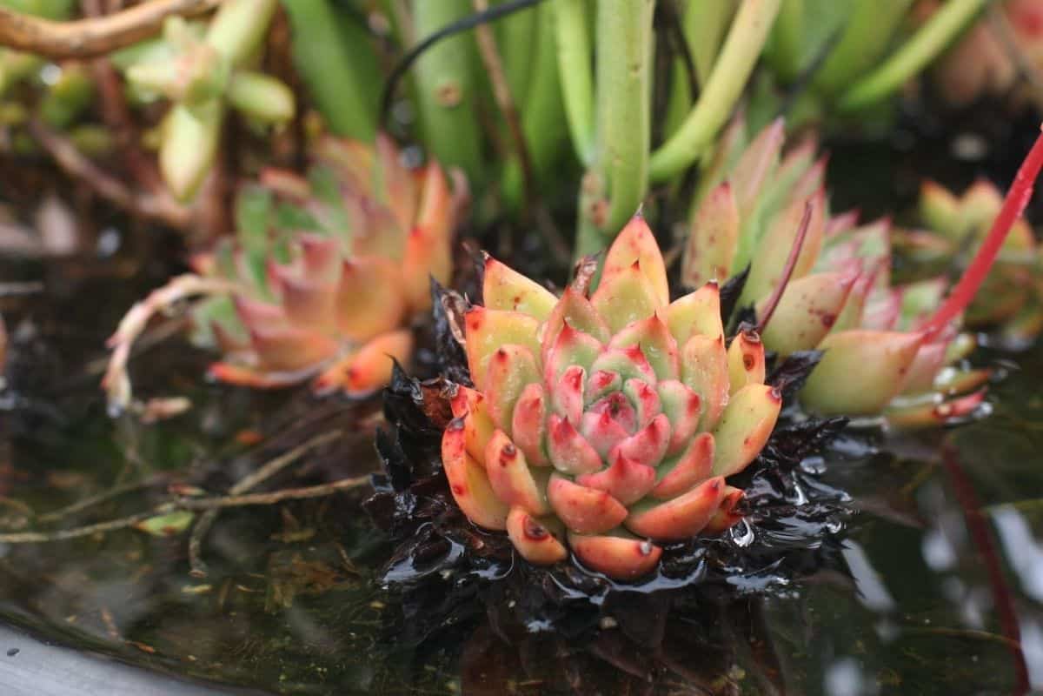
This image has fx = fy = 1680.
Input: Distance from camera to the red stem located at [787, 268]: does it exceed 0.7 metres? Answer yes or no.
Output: no
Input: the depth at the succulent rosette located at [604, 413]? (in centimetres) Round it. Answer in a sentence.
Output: From the lens, the succulent rosette located at [604, 413] is about 34 centimetres away.
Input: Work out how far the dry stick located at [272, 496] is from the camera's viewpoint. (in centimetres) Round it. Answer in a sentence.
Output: The dry stick located at [272, 496] is at a depth of 41 centimetres.
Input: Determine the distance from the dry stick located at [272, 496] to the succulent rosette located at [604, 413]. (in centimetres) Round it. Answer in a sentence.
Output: In the real scene, the dry stick located at [272, 496] and the succulent rosette located at [604, 413] are separated by 11 centimetres, point to point.
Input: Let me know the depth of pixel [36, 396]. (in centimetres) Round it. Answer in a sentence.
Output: In camera coordinates, pixel [36, 396] has a depth of 47 centimetres.
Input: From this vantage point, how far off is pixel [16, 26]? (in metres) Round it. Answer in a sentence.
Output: The distance between the lens and pixel [16, 26] is 0.46 metres.
